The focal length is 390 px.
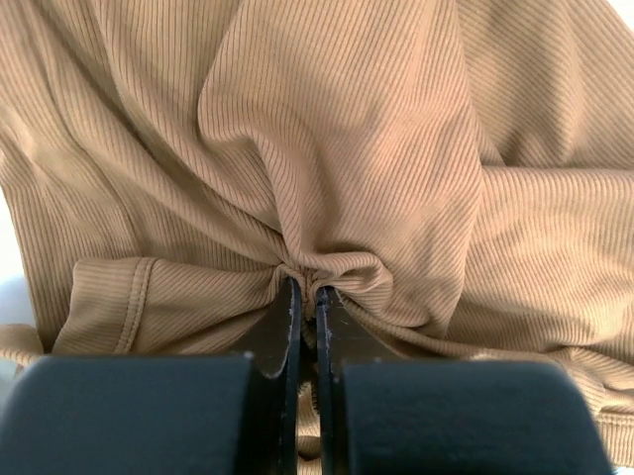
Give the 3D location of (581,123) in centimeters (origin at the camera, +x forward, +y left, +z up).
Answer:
(12.2, -8.4, 3.8)

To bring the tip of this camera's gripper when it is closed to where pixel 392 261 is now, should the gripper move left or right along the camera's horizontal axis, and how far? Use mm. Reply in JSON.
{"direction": "right", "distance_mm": 27}

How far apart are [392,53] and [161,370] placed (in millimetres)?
101

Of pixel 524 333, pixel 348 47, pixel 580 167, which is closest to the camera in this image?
pixel 348 47

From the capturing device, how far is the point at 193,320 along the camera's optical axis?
136 mm

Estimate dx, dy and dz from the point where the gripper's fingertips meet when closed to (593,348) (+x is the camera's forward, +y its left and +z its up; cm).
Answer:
(0.4, -11.2, -2.4)

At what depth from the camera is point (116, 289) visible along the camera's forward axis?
132 mm

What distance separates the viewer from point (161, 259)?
135mm

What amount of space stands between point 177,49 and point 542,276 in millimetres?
141

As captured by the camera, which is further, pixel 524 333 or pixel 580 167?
pixel 524 333

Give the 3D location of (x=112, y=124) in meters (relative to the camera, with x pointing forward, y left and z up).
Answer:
(0.119, 0.064, 0.036)

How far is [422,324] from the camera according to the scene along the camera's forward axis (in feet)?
0.455

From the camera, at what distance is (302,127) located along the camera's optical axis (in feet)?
0.390

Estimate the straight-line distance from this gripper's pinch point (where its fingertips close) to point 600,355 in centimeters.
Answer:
11.7

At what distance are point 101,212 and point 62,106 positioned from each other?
0.035 metres

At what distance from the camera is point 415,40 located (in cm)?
10.6

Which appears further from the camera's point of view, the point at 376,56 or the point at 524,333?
the point at 524,333

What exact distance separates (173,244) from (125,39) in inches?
2.57

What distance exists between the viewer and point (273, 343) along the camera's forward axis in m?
0.088

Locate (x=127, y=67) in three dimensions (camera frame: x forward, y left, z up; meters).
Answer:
(0.111, 0.056, 0.051)

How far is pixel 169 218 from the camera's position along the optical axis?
132 millimetres

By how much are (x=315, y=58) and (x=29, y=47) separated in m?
0.084

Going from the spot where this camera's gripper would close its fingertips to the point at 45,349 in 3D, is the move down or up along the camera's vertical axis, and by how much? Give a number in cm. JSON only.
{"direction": "down", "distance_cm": 2.2}

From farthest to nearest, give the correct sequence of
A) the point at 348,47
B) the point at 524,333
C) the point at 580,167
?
1. the point at 524,333
2. the point at 580,167
3. the point at 348,47

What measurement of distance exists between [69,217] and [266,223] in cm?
6.8

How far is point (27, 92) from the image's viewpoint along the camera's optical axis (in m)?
0.114

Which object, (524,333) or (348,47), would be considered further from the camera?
(524,333)
